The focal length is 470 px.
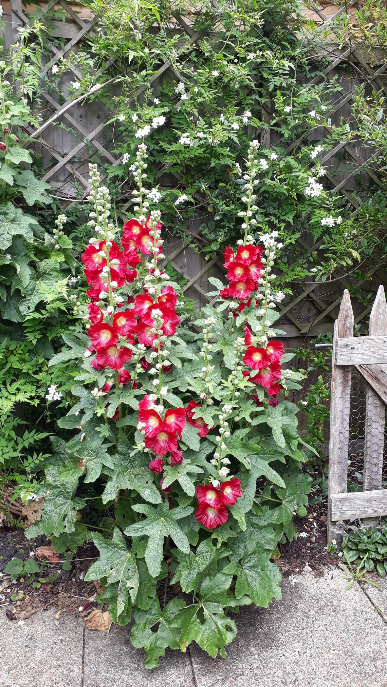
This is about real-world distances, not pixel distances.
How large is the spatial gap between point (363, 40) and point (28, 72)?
191 cm

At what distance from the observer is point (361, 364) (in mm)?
2328

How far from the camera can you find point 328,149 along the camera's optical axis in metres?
2.89

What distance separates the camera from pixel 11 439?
2.11m

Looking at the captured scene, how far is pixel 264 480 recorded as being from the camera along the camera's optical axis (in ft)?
8.70

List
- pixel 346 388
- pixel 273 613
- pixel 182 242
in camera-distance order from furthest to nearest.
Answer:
pixel 182 242, pixel 346 388, pixel 273 613

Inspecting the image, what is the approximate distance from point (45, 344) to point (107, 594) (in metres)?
1.11

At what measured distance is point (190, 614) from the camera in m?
1.71

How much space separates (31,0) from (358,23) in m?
1.77

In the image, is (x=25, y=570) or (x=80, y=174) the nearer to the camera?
(x=25, y=570)

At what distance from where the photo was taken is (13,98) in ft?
7.15

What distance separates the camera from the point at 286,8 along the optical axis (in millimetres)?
2602

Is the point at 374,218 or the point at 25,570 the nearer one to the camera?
the point at 25,570

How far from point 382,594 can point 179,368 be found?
142 cm

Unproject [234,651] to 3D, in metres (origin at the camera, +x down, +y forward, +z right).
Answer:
(1.18, 1.81, 0.16)

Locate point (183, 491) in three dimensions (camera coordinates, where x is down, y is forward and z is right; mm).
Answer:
(555, 1776, -38)

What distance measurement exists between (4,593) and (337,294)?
2.54m

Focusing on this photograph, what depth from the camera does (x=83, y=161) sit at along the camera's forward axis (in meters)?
2.52

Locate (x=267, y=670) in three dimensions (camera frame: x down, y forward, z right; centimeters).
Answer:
(120, 173, 27)

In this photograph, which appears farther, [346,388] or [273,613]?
[346,388]

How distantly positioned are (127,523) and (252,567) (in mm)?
524

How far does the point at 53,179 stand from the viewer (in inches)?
97.6

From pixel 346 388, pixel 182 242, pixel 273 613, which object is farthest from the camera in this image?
pixel 182 242
